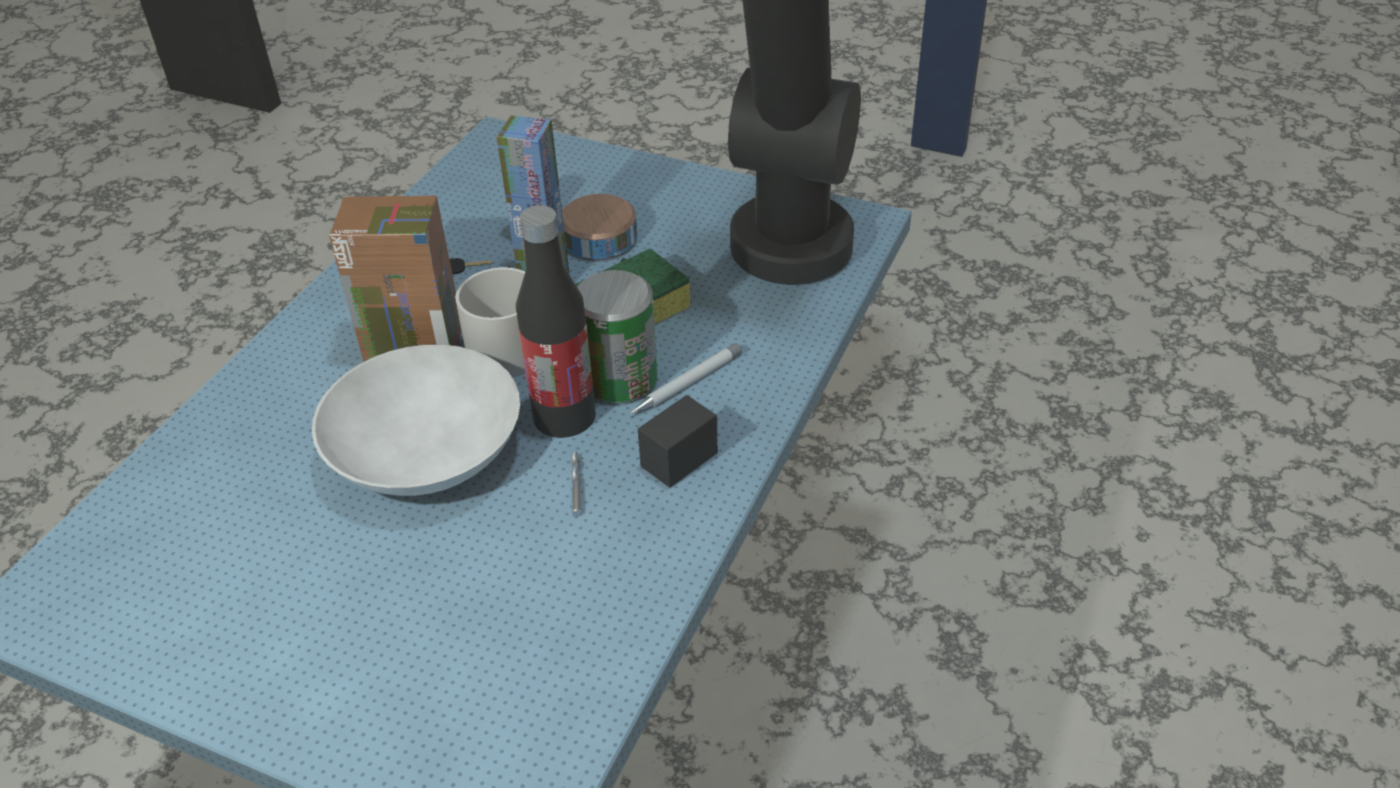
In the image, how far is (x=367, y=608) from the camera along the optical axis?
3.448 ft

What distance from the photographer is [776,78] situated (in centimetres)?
118.6

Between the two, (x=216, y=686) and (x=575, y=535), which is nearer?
(x=216, y=686)

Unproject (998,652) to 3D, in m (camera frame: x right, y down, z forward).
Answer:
(0.416, 0.360, 1.770)

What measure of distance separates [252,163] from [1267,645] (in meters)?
2.17

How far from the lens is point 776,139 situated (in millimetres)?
1252

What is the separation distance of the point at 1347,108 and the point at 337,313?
93.70 inches

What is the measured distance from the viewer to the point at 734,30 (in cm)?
311.9

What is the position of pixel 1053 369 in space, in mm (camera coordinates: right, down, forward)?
(610, -42, 2193)

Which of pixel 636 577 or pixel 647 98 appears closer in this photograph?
pixel 636 577

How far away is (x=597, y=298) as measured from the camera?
3.829 feet

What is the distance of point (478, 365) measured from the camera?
1207 millimetres

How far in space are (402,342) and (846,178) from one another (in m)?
1.56

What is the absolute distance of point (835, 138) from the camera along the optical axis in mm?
1231

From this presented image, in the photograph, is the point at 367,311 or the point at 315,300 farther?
the point at 315,300

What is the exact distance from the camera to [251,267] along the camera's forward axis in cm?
246.0

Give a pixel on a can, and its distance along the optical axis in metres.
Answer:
[599,226], 1.378 metres

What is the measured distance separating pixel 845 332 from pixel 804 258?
94 mm
